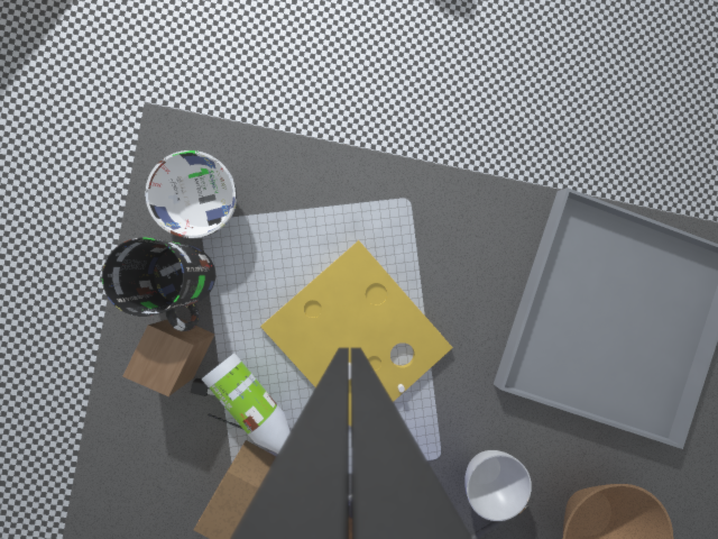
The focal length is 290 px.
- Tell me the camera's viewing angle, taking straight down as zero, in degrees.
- 3°.
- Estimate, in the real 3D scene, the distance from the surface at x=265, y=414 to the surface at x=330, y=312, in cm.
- 15.6 cm.
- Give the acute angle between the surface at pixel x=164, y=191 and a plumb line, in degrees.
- 35°.
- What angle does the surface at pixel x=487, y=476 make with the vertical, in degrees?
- 89°.
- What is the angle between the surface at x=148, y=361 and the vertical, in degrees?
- 90°.
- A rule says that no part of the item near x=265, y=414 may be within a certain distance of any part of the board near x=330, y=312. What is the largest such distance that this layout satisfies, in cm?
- 4.8 cm.
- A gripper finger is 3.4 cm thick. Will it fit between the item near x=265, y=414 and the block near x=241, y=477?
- No.
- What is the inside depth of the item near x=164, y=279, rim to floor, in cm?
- 8.6 cm.
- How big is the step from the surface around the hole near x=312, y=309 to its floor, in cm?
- 0.4 cm.
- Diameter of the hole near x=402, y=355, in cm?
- 3.7 cm.
